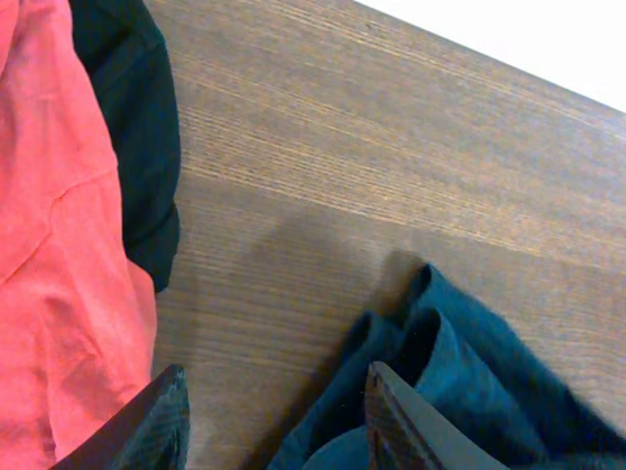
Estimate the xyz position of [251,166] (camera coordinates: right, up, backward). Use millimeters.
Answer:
(-38, 41, -253)

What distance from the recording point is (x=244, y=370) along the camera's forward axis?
0.242m

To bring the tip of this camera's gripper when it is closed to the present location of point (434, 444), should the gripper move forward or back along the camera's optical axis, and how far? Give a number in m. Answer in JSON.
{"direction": "back", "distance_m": 0.033}

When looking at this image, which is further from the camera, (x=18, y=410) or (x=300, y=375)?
(x=300, y=375)

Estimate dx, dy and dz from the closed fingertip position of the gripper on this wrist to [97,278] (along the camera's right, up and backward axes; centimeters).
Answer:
(-8.5, 1.5, -8.2)

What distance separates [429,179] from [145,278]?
0.203 meters

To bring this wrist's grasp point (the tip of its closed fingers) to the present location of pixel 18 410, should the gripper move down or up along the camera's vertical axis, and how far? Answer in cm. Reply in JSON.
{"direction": "down", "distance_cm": 4.4}

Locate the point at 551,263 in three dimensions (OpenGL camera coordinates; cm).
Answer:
(18.8, -2.2, -35.1)

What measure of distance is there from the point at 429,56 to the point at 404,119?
0.056m

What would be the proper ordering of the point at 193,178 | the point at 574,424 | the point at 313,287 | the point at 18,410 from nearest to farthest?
1. the point at 18,410
2. the point at 193,178
3. the point at 313,287
4. the point at 574,424

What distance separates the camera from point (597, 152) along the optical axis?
385 mm

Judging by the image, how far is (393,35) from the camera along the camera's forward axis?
306mm

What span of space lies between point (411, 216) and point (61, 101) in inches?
8.65

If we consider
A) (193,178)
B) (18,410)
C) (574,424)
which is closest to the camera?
(18,410)

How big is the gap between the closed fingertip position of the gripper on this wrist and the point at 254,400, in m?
0.163

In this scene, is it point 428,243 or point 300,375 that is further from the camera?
point 428,243

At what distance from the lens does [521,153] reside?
346 millimetres

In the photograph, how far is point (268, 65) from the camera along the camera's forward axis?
26.4 centimetres

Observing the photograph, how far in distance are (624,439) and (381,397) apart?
0.398 meters

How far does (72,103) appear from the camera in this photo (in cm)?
18.2

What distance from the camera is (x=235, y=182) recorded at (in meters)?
0.248

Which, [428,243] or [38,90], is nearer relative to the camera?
[38,90]

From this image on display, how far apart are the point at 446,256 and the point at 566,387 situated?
0.141m

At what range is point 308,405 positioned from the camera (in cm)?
25.5

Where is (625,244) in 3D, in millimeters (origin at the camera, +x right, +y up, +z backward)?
(272, -9, -390)

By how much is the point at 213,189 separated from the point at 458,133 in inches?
7.43

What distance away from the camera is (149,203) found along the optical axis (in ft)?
0.701
